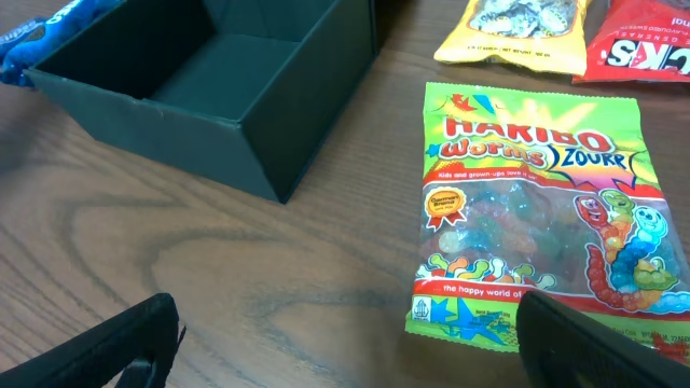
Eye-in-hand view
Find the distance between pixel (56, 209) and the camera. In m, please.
About 0.28 metres
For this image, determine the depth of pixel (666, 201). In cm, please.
About 21 centimetres
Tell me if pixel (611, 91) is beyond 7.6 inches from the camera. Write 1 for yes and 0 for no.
1
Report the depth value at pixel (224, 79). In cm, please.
About 34 centimetres
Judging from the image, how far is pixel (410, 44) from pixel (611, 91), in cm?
About 17 centimetres
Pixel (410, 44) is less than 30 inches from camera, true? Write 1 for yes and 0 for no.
1
